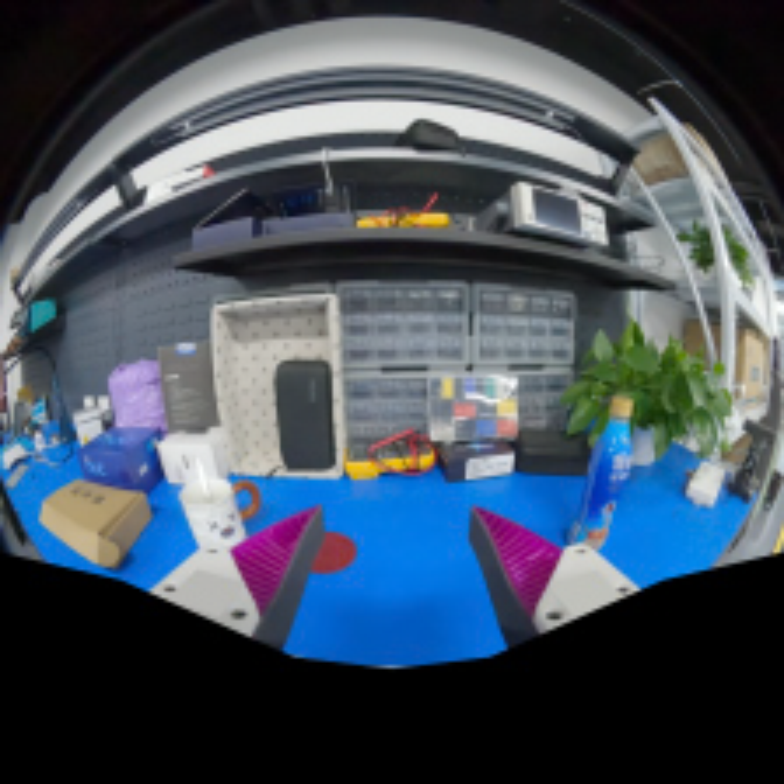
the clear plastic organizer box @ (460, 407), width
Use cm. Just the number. 13.0
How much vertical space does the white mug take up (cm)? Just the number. 9.6
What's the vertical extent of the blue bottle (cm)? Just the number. 21.4
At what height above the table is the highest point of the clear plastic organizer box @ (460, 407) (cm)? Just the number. 17.4
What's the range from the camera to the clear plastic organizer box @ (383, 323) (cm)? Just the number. 62.5
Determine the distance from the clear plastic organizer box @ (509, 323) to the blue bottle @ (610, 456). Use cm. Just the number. 41.6
